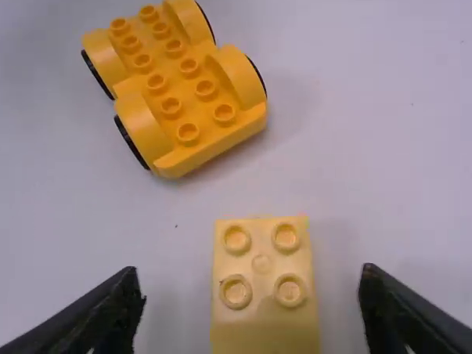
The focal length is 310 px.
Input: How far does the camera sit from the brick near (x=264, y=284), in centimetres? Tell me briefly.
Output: Roughly 9 cm.
